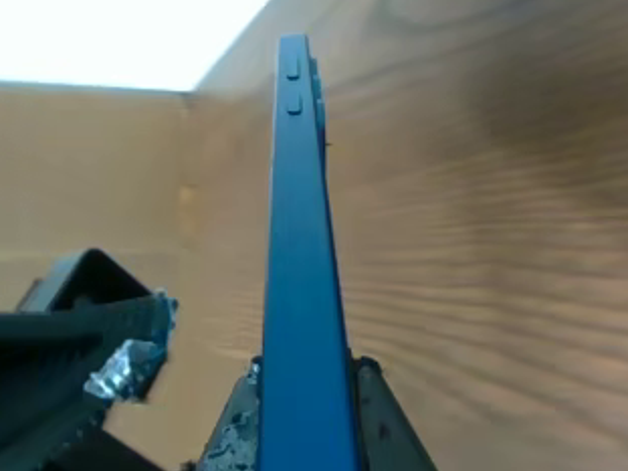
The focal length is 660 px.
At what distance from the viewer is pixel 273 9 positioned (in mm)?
593

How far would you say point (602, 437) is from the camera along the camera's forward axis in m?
0.282

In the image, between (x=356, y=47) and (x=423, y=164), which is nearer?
(x=423, y=164)

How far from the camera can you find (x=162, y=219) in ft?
2.877

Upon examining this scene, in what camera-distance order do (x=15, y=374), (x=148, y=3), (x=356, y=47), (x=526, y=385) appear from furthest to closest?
(x=148, y=3) → (x=356, y=47) → (x=526, y=385) → (x=15, y=374)

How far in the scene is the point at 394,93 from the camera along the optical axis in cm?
41.3

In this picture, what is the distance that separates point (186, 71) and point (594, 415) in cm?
65.6

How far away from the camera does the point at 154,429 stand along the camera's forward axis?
2.907 ft

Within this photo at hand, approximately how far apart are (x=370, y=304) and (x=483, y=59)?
0.611ft

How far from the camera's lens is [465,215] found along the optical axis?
355mm

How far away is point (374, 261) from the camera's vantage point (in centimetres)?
44.4

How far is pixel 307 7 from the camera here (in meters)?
0.523

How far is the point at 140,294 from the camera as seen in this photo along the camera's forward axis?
241 millimetres

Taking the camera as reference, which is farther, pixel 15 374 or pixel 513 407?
pixel 513 407

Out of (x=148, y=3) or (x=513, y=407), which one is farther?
(x=148, y=3)

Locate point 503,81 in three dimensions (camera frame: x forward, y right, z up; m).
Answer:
(0.324, 0.094, 0.077)

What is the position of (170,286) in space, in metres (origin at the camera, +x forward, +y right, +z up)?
(0.875, -0.192, -0.066)

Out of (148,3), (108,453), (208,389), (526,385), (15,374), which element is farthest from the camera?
(208,389)

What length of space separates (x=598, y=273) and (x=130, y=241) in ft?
2.245

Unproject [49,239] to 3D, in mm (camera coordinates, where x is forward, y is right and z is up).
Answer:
(824, -337, -5)

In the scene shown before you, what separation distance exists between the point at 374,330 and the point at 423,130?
0.141m

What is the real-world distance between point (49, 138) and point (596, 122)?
0.725m

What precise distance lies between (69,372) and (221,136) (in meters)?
0.625
